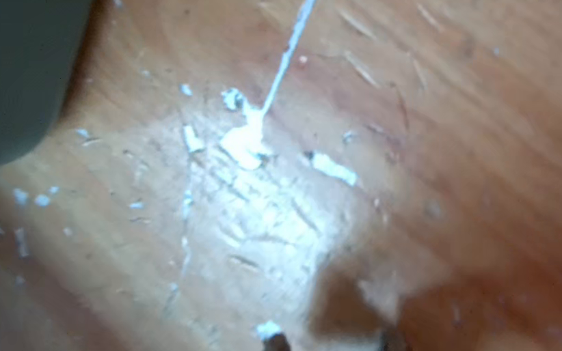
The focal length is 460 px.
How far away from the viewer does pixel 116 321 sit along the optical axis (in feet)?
0.464

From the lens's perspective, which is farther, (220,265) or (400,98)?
(220,265)

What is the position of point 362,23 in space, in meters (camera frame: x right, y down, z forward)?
(0.016, -0.028, 0.085)

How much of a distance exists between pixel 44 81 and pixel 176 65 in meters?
0.029

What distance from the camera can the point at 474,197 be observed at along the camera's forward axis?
0.283 feet

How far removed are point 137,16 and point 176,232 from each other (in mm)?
50

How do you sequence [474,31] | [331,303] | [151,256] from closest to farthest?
[474,31] → [331,303] → [151,256]

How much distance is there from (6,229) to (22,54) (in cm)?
7.0

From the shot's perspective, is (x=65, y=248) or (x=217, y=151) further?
(x=65, y=248)

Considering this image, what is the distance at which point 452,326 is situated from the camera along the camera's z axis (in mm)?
97

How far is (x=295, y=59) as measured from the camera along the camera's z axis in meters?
0.094

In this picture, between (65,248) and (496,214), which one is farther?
(65,248)

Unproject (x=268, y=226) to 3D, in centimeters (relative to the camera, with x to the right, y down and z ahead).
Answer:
(-0.2, 1.0, 11.0)

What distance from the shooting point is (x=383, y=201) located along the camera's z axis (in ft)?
0.311

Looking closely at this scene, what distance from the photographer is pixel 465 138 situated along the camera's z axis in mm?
83

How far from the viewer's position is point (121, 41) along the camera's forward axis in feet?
0.368

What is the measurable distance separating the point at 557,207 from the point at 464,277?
0.022 m

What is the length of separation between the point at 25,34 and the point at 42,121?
26mm

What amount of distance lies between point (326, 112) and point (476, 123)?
30 millimetres

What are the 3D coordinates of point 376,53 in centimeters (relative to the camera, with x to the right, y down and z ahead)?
(1.9, -2.2, 8.6)

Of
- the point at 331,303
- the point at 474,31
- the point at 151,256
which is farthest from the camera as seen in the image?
the point at 151,256

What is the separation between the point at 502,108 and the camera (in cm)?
7.9

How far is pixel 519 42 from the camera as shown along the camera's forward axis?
0.243ft
